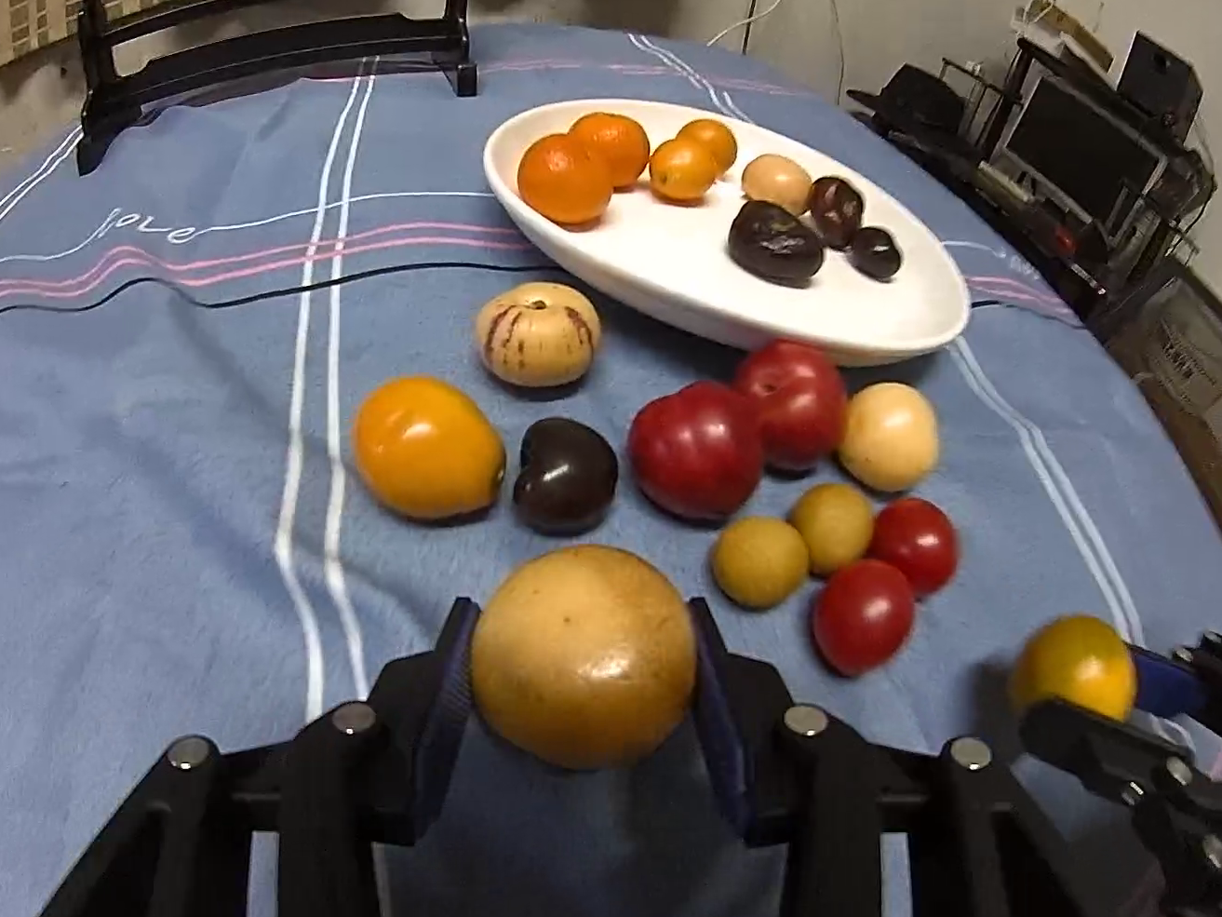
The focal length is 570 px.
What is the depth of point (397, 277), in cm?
21.7
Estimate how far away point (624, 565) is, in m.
0.112
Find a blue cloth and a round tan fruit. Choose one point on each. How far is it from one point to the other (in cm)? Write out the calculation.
Blue cloth: pixel (114, 470), depth ≈ 14.2 cm
Round tan fruit: pixel (584, 656), depth ≈ 9.5 cm
Gap in the image plane ≈ 15.6 cm
Depth gap = 14.2 - 9.5 = 4.7 cm
Distance = √(gap in the image plane² + depth gap²) = √(15.6² + 4.7²) = 16.3 cm
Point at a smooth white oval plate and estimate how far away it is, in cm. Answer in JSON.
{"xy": [905, 321], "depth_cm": 24.4}
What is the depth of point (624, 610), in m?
0.101
